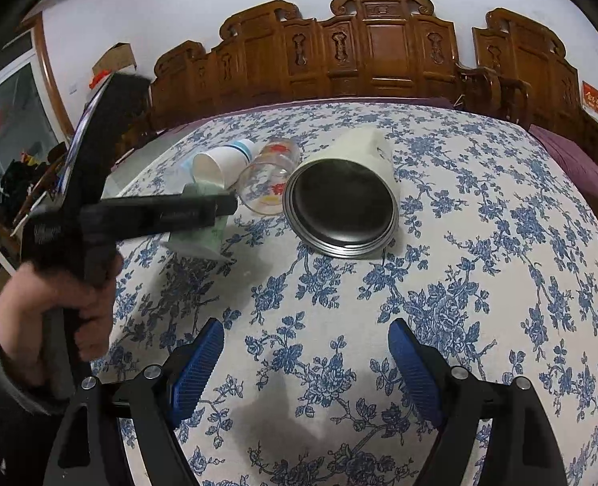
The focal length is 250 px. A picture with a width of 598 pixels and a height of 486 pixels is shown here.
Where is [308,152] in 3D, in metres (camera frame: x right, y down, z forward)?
(0.015, -0.147, 0.380)

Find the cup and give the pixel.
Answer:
(199, 232)

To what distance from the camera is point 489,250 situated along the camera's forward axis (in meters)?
0.181

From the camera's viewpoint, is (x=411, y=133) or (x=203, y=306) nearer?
(x=203, y=306)

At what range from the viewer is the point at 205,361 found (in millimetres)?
92

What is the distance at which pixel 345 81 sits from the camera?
41.50 inches

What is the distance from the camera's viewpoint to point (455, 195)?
0.796 ft

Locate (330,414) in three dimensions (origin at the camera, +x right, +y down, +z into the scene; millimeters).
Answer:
(19, 105, 124)

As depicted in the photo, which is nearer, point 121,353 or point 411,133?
point 121,353

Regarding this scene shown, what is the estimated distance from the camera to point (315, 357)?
15.5cm

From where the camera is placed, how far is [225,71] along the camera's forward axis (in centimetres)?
123.7

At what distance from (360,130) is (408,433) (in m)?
0.266

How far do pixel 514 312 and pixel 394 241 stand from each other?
12.7cm

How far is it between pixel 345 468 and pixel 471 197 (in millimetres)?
292

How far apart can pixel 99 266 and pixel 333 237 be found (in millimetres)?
183

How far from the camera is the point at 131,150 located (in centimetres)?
138.3

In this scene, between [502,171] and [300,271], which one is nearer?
[300,271]

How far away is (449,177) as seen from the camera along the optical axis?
271mm
